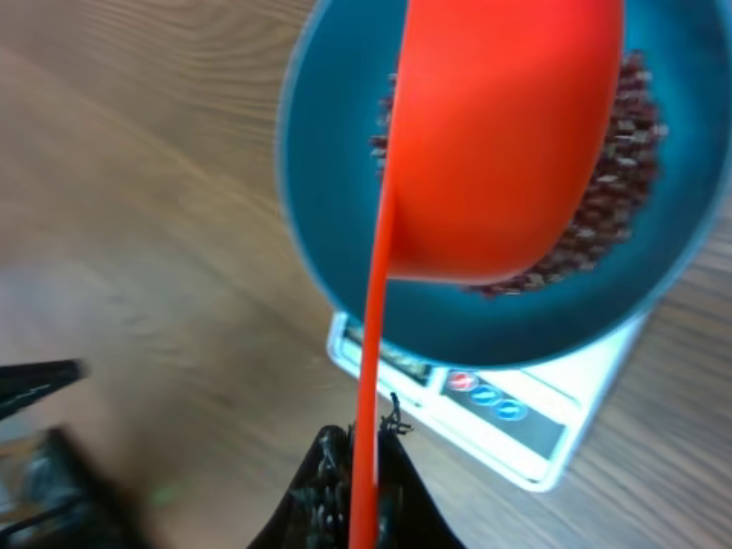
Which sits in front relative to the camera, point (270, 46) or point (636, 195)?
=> point (636, 195)
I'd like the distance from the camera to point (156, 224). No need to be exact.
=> 17 in
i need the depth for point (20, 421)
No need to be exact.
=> 25 in
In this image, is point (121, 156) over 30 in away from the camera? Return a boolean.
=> false
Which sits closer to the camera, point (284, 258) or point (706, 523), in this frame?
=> point (706, 523)
